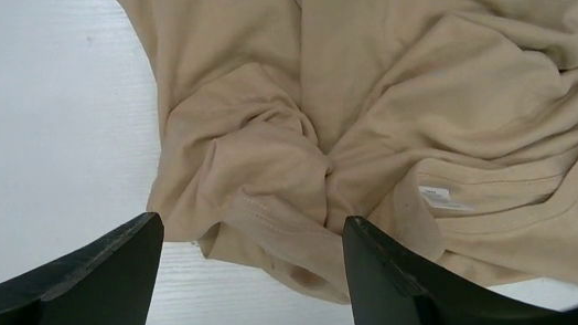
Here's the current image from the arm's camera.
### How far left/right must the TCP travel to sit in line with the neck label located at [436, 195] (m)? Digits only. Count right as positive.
0.120

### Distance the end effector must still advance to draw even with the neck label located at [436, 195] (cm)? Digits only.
9.2

